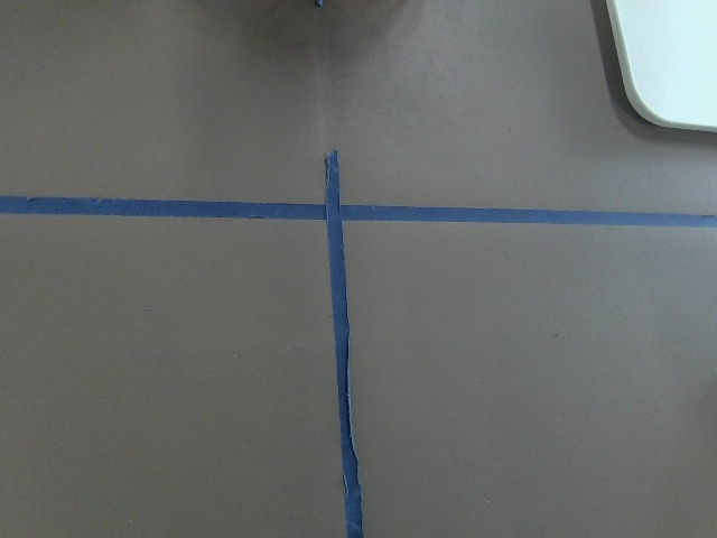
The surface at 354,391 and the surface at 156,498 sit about 12 cm from each other.
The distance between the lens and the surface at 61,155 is 29 cm.
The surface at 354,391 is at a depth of 30 cm.
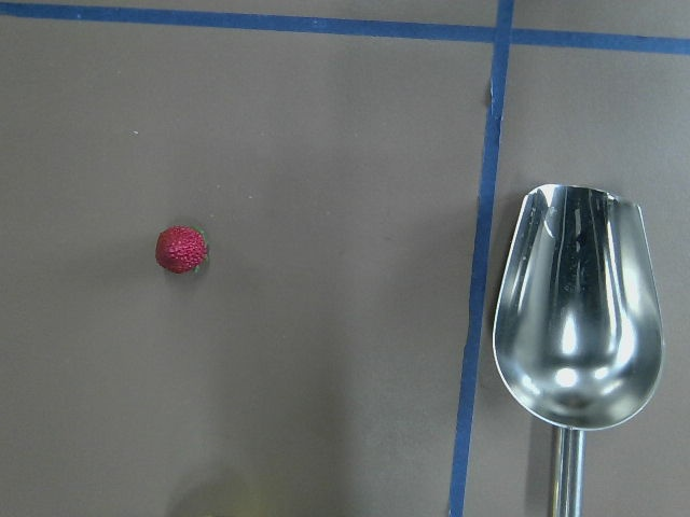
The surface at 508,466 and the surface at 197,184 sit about 28 cm from each other.
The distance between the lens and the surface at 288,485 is 35 cm.
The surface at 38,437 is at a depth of 36 cm.
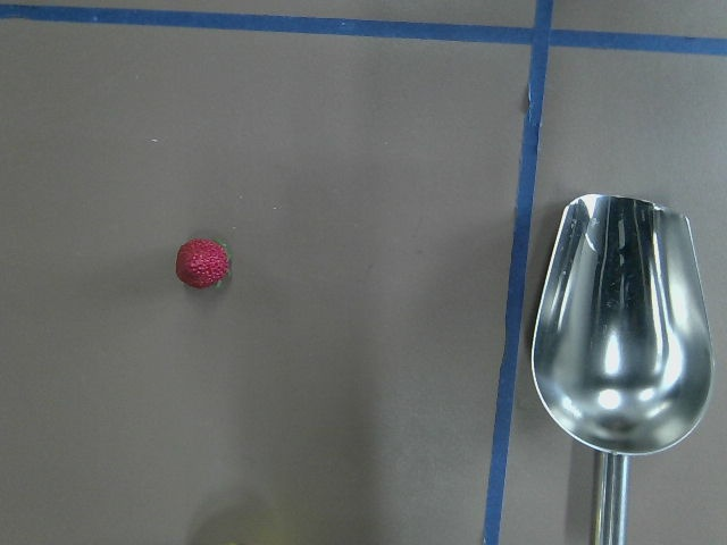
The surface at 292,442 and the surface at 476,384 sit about 13 cm from each other.
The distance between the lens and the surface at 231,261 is 34 cm.
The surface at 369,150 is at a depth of 33 cm.
